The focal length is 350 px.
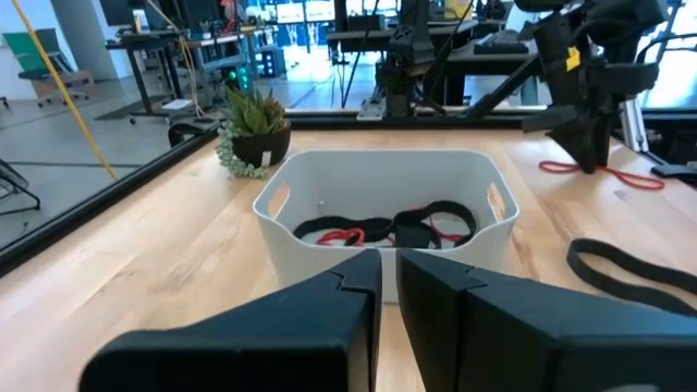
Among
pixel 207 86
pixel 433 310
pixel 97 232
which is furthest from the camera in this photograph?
pixel 207 86

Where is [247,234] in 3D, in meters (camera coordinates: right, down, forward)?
(-0.113, 0.037, 0.386)

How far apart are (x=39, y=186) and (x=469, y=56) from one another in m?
3.17

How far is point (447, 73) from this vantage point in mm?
1113

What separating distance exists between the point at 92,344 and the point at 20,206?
9.658ft

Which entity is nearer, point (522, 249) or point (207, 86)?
point (522, 249)

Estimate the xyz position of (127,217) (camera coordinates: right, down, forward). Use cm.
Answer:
(-27.7, 2.1, 43.5)

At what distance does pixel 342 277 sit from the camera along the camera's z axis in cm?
8.1

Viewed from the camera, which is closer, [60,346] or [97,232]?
[60,346]

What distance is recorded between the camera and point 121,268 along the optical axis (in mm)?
343

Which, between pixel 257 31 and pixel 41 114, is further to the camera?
pixel 41 114

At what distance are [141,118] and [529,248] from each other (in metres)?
4.80

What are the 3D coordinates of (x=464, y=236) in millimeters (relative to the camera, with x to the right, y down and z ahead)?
(107, 34, 334)

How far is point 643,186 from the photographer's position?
1.382 ft

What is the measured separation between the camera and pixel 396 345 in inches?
9.75

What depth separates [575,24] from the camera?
1.435 ft

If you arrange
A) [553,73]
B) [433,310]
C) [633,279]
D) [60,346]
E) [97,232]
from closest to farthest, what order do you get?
[433,310] → [60,346] → [633,279] → [97,232] → [553,73]

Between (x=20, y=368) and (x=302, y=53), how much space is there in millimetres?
4697

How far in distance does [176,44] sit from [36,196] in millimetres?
2079

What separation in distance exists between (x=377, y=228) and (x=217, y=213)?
0.20 m

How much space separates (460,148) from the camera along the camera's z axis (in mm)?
577

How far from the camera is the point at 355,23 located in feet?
3.94

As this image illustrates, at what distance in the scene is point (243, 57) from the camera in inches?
169.96
